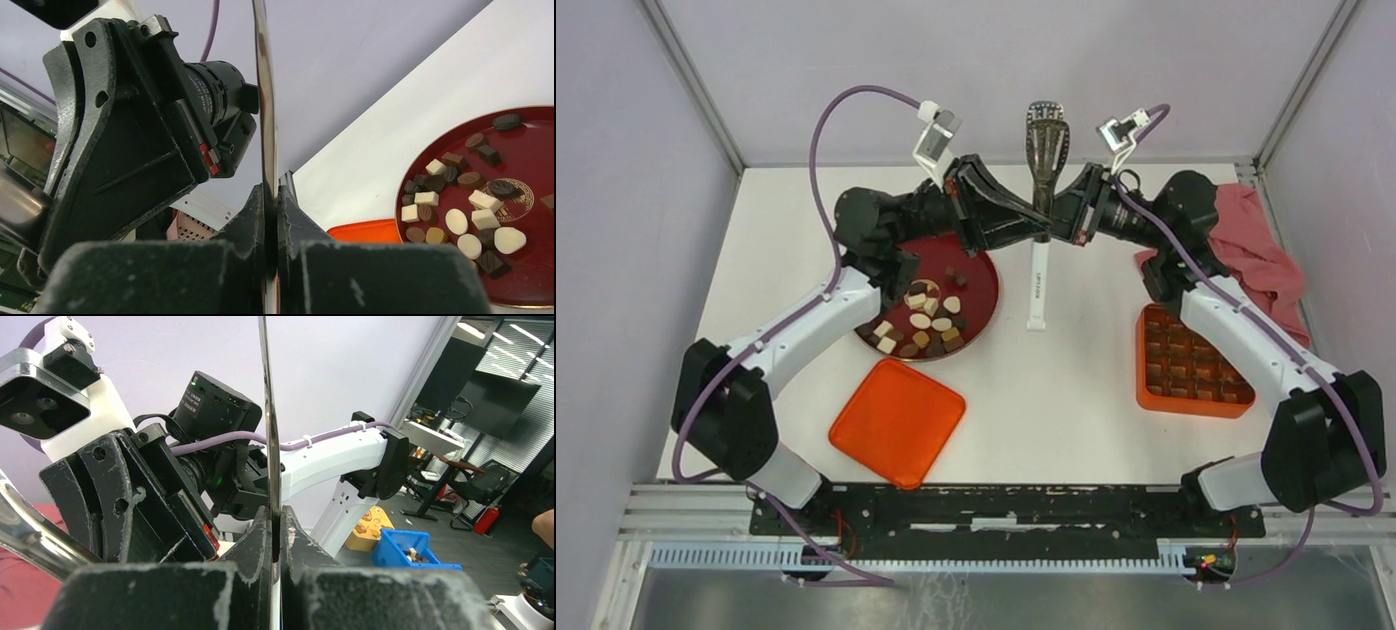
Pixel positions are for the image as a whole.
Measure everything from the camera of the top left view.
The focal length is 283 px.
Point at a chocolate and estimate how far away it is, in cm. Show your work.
Position in the image: (457, 222)
Edges: (449, 229), (464, 214)
Size in pixels = sqrt((464 - 449)^2 + (229 - 214)^2) = 21 px
True size ≈ 3.0 cm
Depth = focal length * true size / size in pixels = 283 * 3.0 / 21 = 40.4 cm
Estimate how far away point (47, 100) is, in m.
0.743
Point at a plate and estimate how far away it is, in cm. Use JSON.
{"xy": [457, 145], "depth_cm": 50.0}
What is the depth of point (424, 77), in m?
0.676
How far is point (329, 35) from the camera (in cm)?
70.3
